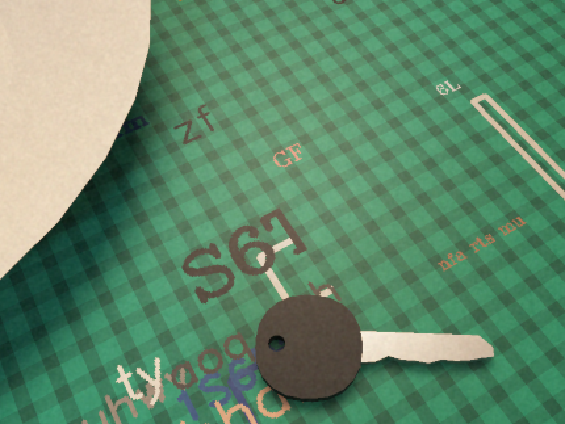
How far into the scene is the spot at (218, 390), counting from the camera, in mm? 133
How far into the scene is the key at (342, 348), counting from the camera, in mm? 134
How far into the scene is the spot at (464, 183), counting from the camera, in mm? 161
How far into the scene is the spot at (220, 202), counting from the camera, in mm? 160
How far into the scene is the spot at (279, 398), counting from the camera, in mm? 132
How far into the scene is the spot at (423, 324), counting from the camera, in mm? 140
